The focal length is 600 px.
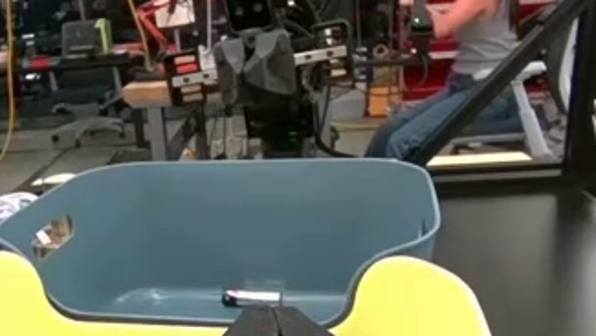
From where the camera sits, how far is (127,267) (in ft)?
2.004

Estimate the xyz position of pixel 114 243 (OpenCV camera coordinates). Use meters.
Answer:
(-0.191, 0.078, 0.595)

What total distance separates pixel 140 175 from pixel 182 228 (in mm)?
70

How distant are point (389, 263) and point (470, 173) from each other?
0.755m

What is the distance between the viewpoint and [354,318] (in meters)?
0.315

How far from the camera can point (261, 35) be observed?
577 millimetres

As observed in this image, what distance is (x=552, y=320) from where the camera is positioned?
57.1cm

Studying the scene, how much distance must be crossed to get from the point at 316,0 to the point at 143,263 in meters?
0.355

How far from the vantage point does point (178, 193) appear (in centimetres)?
60.0

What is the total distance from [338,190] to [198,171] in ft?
0.455

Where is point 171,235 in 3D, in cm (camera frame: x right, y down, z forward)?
(-13.4, 7.2, 61.3)

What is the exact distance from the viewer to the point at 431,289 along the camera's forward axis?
29.1cm

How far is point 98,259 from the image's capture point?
1.887 ft

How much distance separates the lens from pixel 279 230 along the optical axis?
598 mm

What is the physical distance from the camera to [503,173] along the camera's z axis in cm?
101.6

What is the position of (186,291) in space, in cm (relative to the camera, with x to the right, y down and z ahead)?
(-12.2, 13.3, 62.5)

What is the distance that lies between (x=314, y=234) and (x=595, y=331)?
0.264 metres
